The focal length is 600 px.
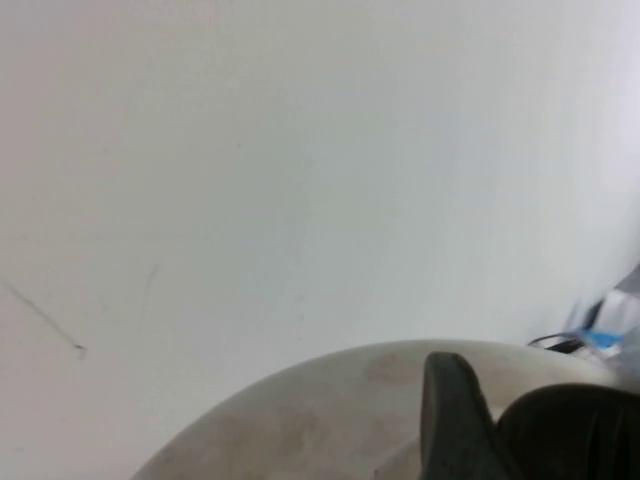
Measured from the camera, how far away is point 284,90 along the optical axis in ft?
1.35

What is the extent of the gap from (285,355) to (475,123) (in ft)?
0.98

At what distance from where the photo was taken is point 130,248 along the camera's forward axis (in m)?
0.37

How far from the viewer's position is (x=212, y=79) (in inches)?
14.47

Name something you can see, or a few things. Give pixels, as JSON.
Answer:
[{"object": "lid", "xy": [300, 419]}]

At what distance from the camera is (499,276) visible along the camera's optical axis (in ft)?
2.67

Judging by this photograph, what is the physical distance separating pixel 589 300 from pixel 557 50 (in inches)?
26.48

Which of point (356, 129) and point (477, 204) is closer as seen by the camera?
point (356, 129)

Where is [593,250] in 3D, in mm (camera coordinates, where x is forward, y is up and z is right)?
(1087, -5, 495)

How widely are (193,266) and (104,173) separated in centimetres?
9.7

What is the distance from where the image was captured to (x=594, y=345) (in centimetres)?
109.5

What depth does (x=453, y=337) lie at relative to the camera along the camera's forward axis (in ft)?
2.56

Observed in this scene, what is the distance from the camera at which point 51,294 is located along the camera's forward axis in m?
0.35

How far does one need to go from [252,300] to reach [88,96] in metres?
0.21

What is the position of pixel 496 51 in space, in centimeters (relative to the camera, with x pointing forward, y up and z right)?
(58.4, 18.9, 17.3)

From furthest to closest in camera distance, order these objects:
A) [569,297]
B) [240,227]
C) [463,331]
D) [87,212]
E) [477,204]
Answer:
1. [569,297]
2. [463,331]
3. [477,204]
4. [240,227]
5. [87,212]

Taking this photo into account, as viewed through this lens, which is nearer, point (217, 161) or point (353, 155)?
point (217, 161)

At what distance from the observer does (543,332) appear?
106.6 centimetres
